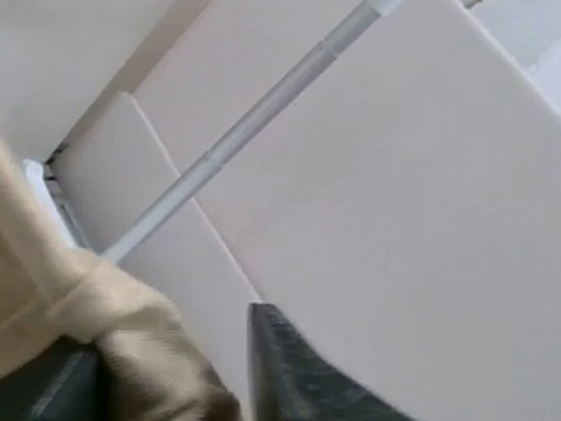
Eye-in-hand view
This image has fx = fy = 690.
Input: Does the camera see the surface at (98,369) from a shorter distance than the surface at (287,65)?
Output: Yes
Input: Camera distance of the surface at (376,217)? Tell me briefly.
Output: About 29.7 inches from the camera.
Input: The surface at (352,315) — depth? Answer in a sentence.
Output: Its depth is about 30.0 inches.
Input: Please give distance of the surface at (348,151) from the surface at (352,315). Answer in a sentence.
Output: It comes to 7.1 inches.
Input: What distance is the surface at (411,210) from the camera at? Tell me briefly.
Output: About 29.1 inches from the camera.
